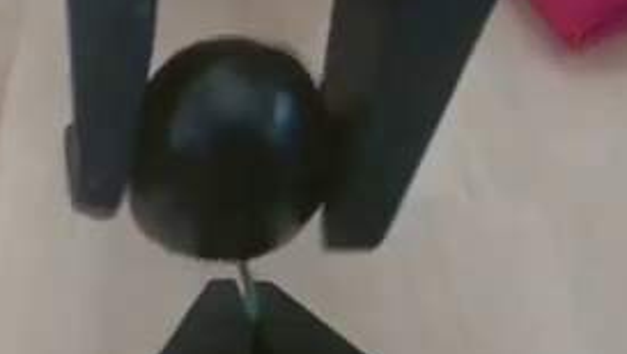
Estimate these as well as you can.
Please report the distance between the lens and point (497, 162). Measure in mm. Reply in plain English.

From the lens, point (497, 162) is about 265 mm away.

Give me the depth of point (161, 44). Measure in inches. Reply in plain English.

Point (161, 44) appears at a camera distance of 11.9 in.

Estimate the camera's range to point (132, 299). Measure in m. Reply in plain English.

From the viewpoint of this photo, point (132, 299) is 0.235 m away.

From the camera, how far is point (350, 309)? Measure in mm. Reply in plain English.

From the lens, point (350, 309) is about 234 mm away.

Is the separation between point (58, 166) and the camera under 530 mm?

yes

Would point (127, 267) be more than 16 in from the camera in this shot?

no

